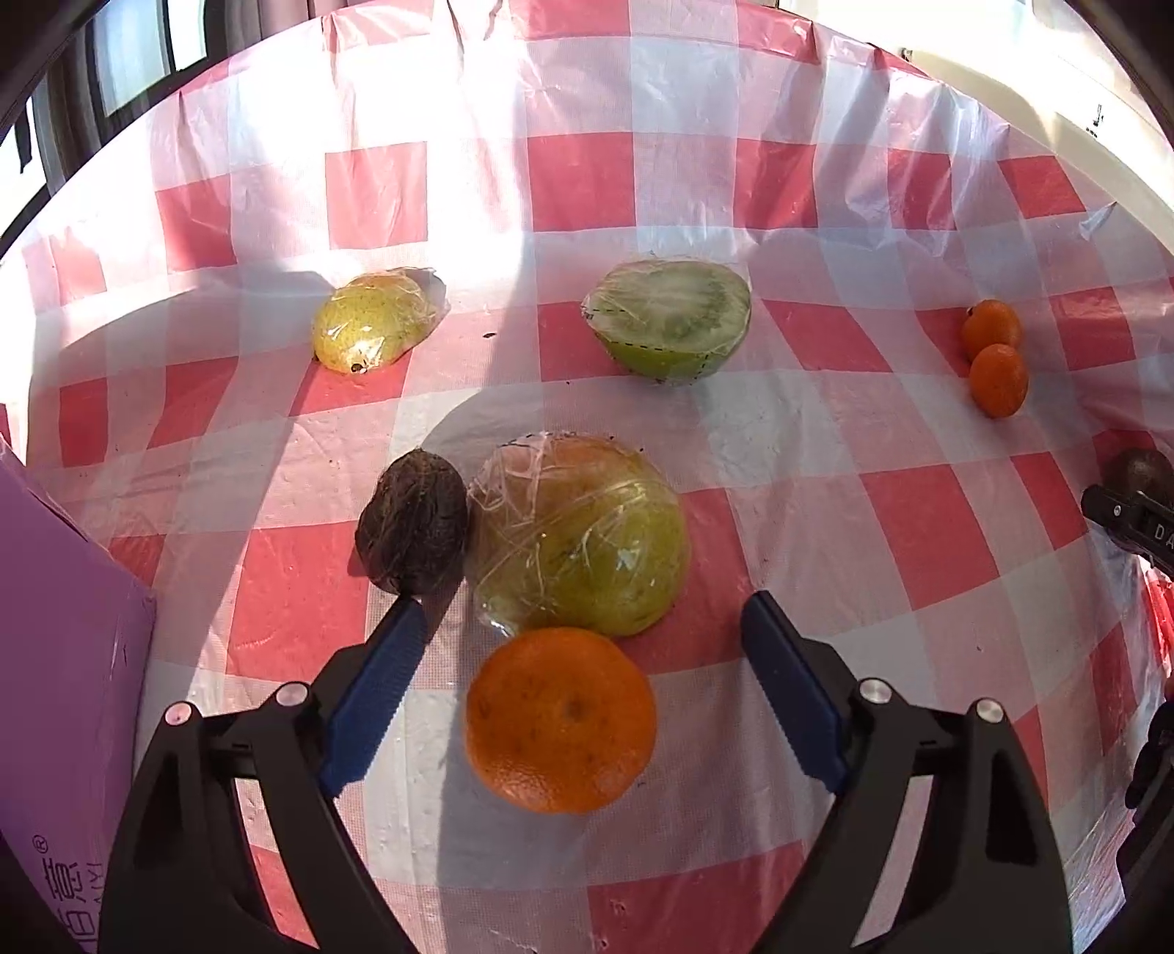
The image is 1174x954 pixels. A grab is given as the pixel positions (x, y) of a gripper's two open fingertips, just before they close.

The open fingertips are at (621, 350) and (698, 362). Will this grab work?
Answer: No

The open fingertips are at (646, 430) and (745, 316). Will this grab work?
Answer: Yes

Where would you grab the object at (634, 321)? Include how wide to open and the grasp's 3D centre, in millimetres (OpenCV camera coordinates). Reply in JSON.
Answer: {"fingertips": [[558, 332], [762, 365]], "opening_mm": 83, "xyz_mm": [30, -54, 170]}

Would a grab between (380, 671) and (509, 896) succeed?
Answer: No

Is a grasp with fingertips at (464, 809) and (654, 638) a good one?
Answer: Yes

